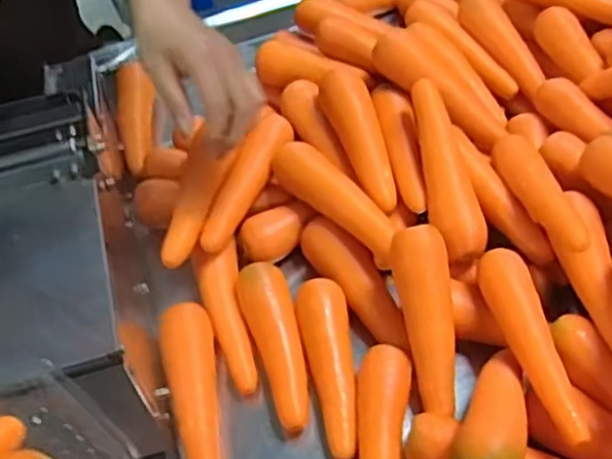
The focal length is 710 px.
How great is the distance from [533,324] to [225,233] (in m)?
0.286

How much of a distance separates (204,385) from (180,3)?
33.7cm

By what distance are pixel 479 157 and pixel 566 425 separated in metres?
0.266

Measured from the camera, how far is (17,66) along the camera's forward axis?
800mm

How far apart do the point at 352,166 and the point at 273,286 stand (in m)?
0.143

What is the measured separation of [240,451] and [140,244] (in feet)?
0.816

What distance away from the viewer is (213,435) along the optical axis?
1.864 feet

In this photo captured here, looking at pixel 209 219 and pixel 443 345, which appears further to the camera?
pixel 209 219

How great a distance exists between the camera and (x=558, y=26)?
76.7 centimetres

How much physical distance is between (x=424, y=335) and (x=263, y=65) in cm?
36.2

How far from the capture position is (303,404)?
22.94 inches

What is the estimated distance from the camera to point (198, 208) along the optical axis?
2.183 feet

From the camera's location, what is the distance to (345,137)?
69.0 centimetres

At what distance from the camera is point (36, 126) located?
0.612 metres

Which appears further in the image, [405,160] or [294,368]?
[405,160]

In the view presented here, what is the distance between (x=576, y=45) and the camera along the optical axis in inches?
29.69

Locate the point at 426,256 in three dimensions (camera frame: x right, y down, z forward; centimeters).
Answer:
(9.8, 2.2, 57.1)

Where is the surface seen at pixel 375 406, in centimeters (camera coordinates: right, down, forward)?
(5.5, 14.1, 55.8)

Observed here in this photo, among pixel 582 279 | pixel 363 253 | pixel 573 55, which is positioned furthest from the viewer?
pixel 573 55

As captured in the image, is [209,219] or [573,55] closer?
[209,219]

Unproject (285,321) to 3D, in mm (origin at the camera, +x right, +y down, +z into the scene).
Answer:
(-18, 81, 622)

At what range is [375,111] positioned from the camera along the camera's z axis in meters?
0.703

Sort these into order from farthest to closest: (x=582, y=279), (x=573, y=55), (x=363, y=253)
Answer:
(x=573, y=55)
(x=363, y=253)
(x=582, y=279)
